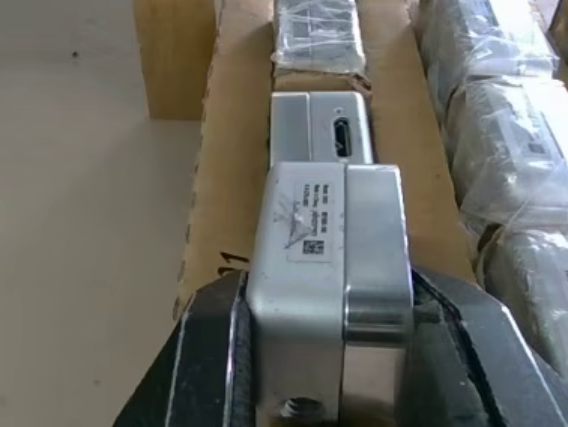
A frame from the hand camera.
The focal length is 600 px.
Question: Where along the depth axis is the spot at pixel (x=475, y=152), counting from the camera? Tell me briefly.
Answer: Around 5.5 in.

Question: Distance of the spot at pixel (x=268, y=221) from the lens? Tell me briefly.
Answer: It's about 3.7 in away.

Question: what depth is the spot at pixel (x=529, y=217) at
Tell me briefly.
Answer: 4.8 in from the camera.

